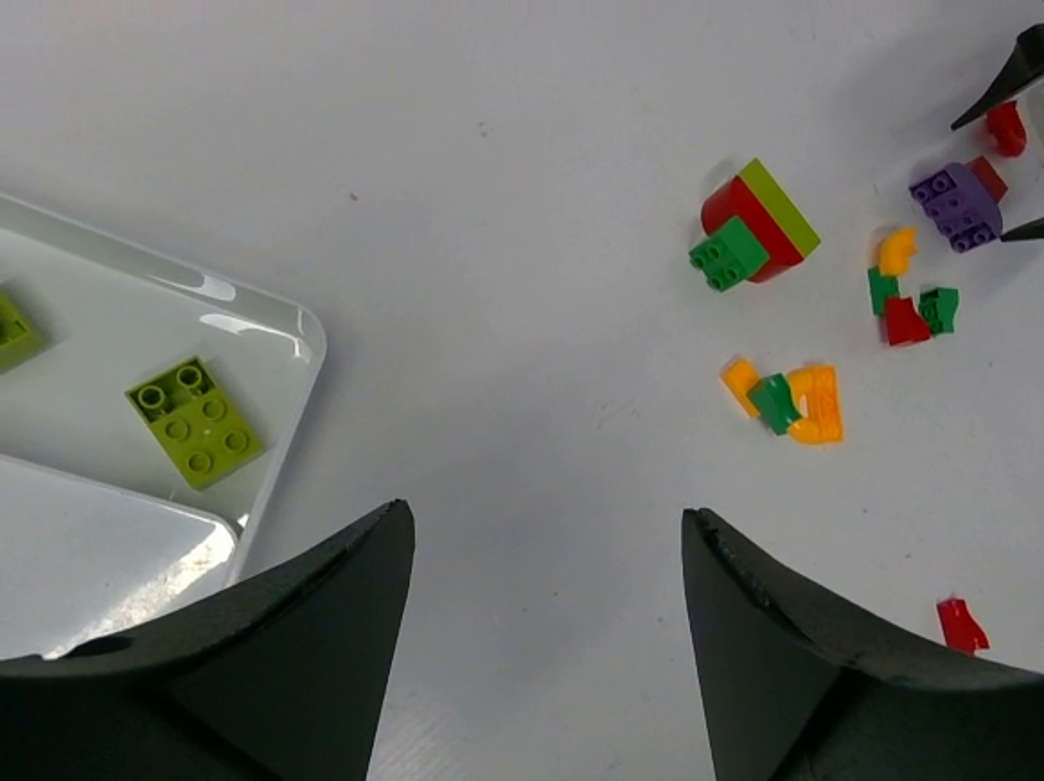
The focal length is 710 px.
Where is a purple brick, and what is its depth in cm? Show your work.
Pixel: (953, 196)
Endpoints: (934, 174), (986, 241)
Size in pixels = sqrt((986 - 934)**2 + (241 - 174)**2) = 85 px
Real size ~ 6.0 cm
Distance = focal length * real size / size in pixels = 710 * 6.0 / 85 = 50.1 cm
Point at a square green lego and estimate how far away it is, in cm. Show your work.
Pixel: (198, 426)
Endpoints: (162, 374), (230, 471)
Size in pixels = sqrt((230 - 162)**2 + (471 - 374)**2) = 118 px
Real size ~ 4.9 cm
Distance = focal length * real size / size in pixels = 710 * 4.9 / 118 = 29.5 cm
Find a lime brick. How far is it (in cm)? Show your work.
Pixel: (757, 178)
Endpoints: (748, 166), (813, 249)
Size in pixels = sqrt((813 - 748)**2 + (249 - 166)**2) = 105 px
Real size ~ 6.2 cm
Distance = focal length * real size / size in pixels = 710 * 6.2 / 105 = 41.9 cm
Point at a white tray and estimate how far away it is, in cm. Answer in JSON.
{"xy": [126, 313], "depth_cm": 30.1}
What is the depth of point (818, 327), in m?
0.45
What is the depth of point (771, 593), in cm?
9.5
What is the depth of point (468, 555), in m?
0.34
